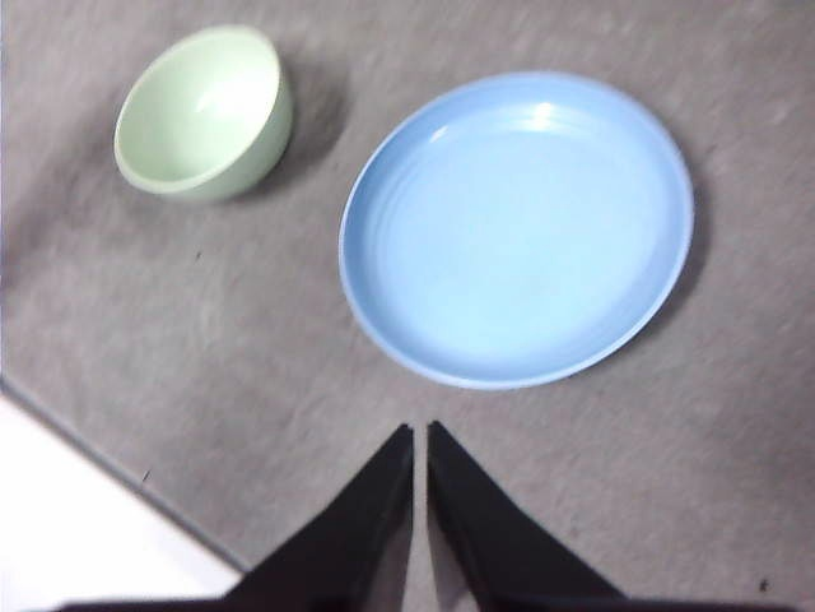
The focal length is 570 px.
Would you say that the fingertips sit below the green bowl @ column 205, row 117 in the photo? yes
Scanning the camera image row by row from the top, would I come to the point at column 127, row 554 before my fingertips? no
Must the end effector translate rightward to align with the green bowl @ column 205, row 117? no
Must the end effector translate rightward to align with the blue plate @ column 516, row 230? yes
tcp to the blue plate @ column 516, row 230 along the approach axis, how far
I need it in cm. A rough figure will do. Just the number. 24
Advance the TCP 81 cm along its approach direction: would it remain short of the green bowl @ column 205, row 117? no
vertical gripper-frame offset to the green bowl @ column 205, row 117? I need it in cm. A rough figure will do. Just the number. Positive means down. -4
